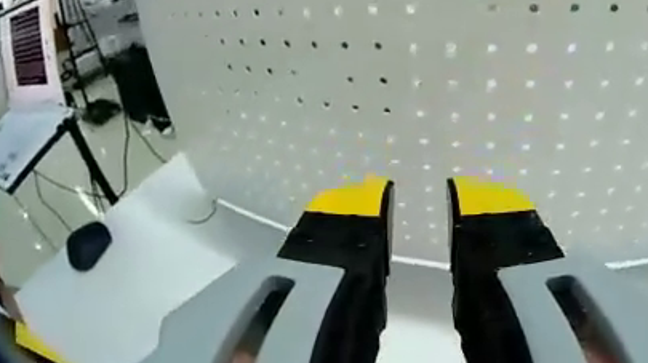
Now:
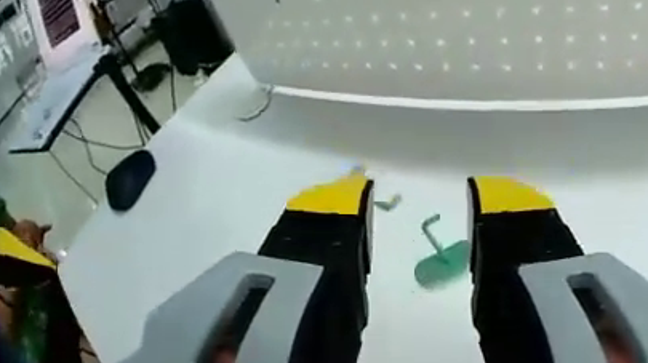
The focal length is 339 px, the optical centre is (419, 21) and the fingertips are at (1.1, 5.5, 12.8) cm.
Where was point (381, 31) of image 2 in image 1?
[318, 161]
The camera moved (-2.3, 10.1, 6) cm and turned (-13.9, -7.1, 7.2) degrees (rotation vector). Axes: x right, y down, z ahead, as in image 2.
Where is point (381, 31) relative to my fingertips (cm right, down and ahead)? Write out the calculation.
Same point in image 1: (318, 161)
Lens distortion: too large to triangulate
Depth: about 28.6 cm
Right of the camera = (x - centre x) * depth / focal length = (381 - 419) * 28.6 / 339 = -3.2 cm
Down from the camera = (y - centre y) * depth / focal length = (31 - 21) * 28.6 / 339 = 0.8 cm
Offset = (right, down, depth) - fingertips = (-3.2, 0.8, 28.6) - (1.1, 5.5, 12.8) = (-4.3, -4.7, 15.8) cm
Between the fingers? no
